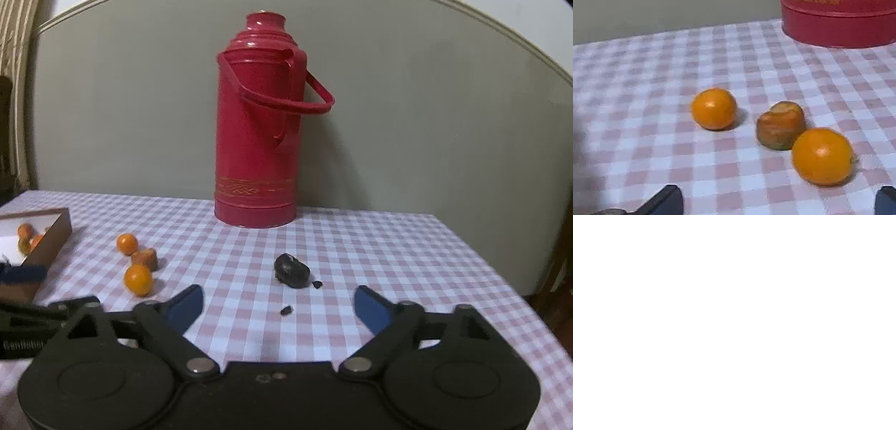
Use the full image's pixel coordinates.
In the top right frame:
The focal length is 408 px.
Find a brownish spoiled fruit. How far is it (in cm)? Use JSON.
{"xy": [780, 125], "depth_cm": 26.6}
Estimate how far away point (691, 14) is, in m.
0.542
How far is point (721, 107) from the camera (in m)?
0.290
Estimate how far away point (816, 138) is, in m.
0.233
